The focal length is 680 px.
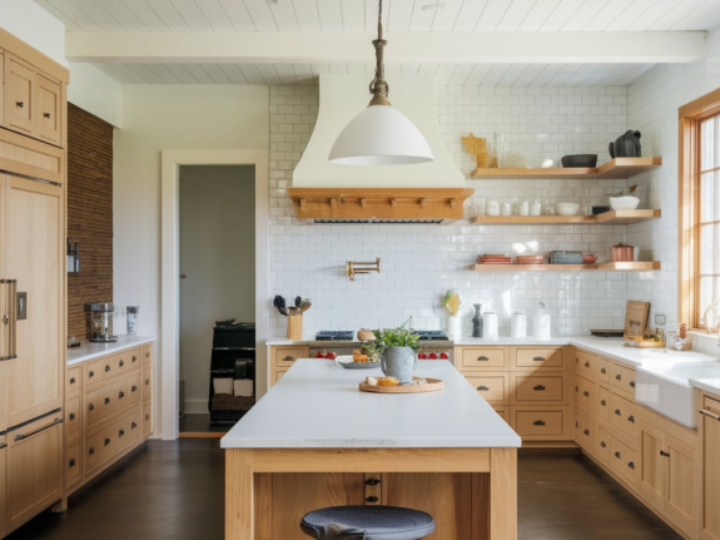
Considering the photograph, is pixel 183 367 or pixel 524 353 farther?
pixel 183 367

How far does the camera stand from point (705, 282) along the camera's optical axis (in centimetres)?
524

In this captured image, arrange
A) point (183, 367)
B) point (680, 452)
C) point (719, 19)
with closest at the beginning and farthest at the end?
point (680, 452)
point (719, 19)
point (183, 367)

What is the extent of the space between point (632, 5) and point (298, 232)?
350cm

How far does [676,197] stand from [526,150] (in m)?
1.56

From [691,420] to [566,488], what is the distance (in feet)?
4.85

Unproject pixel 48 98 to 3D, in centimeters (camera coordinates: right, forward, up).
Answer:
(-198, 438, 109)

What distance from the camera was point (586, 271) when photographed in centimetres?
658

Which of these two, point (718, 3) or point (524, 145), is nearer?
point (718, 3)

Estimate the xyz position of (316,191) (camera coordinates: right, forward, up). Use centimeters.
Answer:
(-37, 583, 68)

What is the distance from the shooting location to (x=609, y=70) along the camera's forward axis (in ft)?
19.6

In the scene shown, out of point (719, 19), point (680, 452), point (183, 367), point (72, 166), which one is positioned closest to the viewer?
point (680, 452)

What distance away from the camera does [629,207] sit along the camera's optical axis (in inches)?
231

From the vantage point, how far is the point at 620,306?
21.5 feet

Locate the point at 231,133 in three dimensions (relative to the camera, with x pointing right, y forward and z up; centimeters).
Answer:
(-124, 657, 131)

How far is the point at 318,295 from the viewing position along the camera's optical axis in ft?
21.6

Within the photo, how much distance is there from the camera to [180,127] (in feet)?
21.6

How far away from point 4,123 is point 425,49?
287cm

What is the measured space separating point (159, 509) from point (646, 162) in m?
4.75

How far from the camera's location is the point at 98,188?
246 inches

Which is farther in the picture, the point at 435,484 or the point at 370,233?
the point at 370,233

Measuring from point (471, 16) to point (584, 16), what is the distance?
0.80 meters

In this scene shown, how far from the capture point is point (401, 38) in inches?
199
